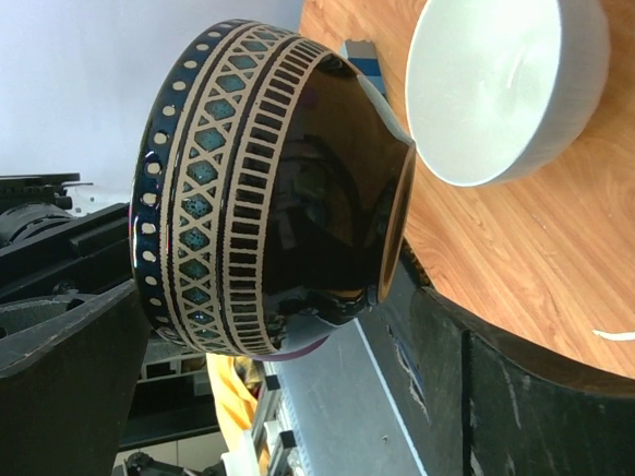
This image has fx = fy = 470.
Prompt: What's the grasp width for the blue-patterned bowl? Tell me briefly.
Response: Roughly 74 mm.

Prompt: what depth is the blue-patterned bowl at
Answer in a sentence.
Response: Its depth is about 115 mm.

